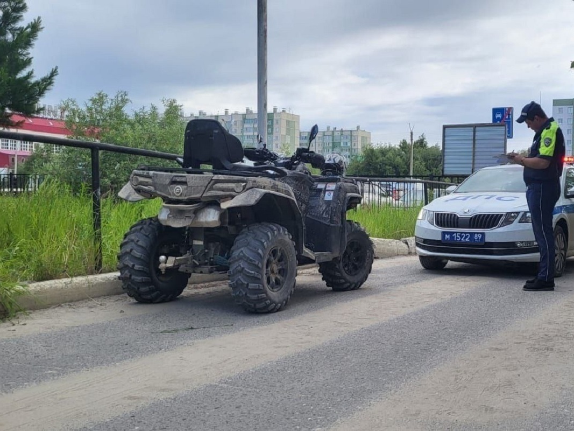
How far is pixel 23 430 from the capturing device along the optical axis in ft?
10.9

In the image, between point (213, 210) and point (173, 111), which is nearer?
point (213, 210)

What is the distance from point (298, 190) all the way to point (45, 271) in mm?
2557

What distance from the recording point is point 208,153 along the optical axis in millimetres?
6552

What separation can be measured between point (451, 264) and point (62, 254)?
6375 millimetres

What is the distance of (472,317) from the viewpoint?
20.4ft

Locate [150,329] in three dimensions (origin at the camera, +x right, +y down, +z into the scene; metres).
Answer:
(-1.09, 0.91, 5.55)

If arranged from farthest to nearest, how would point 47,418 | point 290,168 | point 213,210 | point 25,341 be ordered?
point 290,168 > point 213,210 > point 25,341 > point 47,418

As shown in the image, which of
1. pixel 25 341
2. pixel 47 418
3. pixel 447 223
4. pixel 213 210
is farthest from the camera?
pixel 447 223

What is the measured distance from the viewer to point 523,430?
3389mm

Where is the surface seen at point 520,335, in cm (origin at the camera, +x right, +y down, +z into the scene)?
(184, 95, 546)

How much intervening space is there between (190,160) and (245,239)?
1.11 meters

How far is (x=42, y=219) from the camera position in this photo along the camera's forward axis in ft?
22.8

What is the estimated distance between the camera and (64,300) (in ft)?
21.2

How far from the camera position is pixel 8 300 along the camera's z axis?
5.80 m

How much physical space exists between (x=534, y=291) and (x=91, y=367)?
528 centimetres

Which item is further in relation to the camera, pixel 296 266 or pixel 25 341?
pixel 296 266

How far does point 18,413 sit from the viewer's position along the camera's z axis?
11.7 ft

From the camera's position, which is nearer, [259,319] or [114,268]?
[259,319]

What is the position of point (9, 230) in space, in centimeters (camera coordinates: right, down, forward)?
(-265, 14, 660)

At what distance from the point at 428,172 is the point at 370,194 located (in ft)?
186

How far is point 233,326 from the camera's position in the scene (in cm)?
569

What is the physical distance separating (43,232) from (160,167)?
4.33 feet
